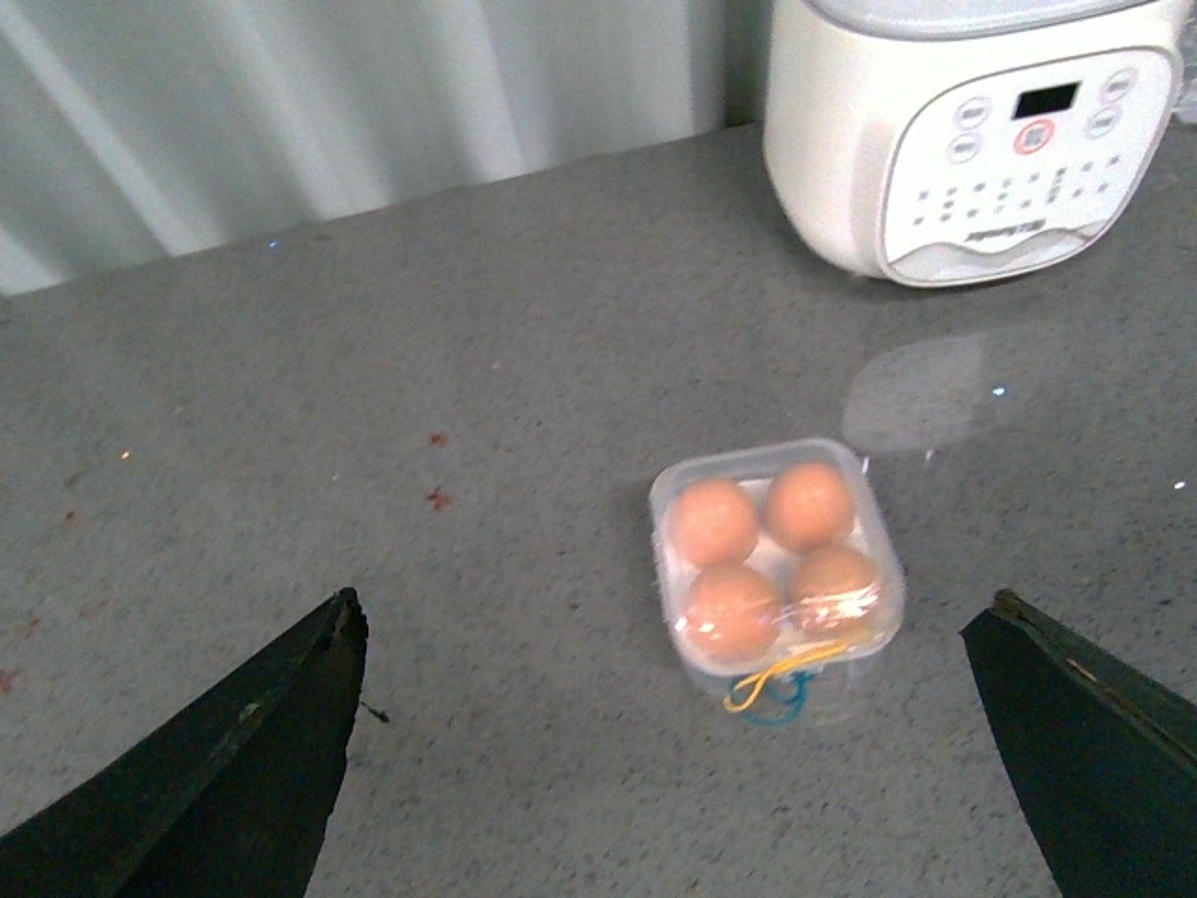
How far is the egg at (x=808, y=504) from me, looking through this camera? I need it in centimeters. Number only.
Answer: 33.8
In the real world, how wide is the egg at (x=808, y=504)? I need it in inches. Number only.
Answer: 1.5
